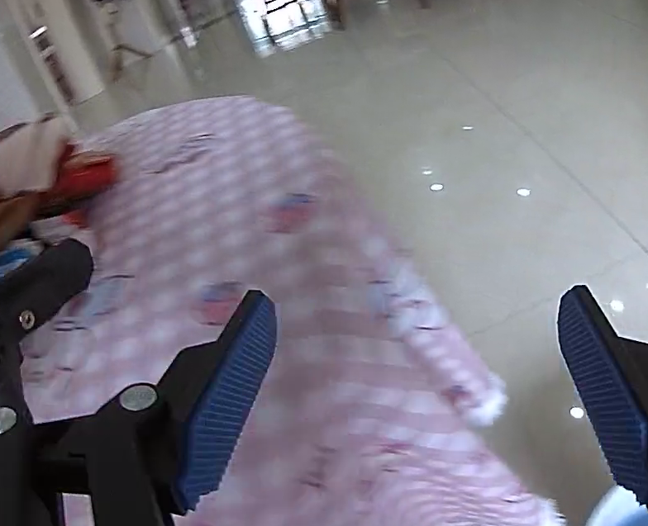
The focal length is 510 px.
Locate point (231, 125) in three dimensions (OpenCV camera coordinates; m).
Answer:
(-0.078, -0.109, 0.403)

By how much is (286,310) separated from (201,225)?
10.6 cm

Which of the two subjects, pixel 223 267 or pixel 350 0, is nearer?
pixel 223 267

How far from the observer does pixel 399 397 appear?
9.17 inches

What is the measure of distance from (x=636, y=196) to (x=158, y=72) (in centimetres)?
346.7

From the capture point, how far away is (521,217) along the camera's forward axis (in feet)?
3.87

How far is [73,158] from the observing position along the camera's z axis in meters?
0.35

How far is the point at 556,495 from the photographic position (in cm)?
71.5

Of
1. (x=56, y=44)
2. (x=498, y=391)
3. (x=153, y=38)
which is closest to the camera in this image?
(x=498, y=391)

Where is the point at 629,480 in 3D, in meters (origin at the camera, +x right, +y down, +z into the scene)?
(0.048, 0.040, 0.070)

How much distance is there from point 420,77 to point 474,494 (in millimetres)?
1852

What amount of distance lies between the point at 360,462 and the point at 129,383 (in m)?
0.11

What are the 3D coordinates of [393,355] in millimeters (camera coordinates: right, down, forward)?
(30, 42, 228)

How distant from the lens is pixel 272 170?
1.060ft

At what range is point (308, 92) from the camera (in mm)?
2209

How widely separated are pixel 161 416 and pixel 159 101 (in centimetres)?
318.9

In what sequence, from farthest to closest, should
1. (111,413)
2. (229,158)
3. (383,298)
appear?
(229,158), (383,298), (111,413)

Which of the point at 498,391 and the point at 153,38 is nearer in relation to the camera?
the point at 498,391

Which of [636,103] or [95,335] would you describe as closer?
[95,335]

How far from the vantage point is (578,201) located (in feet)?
3.72

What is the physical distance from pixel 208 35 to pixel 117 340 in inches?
162.28

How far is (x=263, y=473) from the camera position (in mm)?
190

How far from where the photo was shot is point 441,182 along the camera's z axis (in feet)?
4.57
